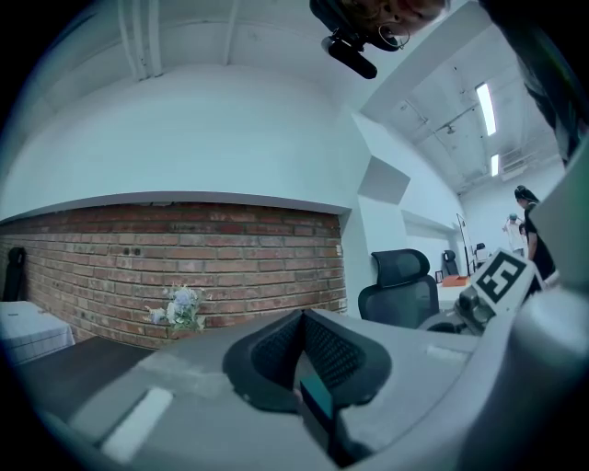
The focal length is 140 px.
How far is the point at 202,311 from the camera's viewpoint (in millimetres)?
468

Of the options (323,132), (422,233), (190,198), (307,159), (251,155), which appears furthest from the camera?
(422,233)

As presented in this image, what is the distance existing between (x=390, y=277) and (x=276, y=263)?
497 mm

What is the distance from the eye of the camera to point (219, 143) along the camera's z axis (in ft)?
1.698

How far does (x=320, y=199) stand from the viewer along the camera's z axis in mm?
646

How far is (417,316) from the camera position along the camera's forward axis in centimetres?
49.2

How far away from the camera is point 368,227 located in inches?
25.43

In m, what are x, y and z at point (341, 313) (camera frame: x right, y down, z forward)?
(0.239, 0.416, 0.690)

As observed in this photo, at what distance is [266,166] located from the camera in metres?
0.577

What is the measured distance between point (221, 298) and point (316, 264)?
0.471 meters

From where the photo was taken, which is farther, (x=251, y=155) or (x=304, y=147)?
(x=304, y=147)

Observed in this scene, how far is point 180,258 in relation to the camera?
0.484 m

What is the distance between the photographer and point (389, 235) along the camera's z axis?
0.693 metres

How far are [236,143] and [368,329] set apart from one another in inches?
30.08

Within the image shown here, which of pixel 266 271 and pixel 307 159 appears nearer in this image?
pixel 266 271

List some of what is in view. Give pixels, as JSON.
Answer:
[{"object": "teal lid", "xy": [319, 398]}]

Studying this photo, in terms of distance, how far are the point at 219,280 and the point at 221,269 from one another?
0.047 m

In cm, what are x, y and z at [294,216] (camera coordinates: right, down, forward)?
(-2.2, -11.1, 72.0)
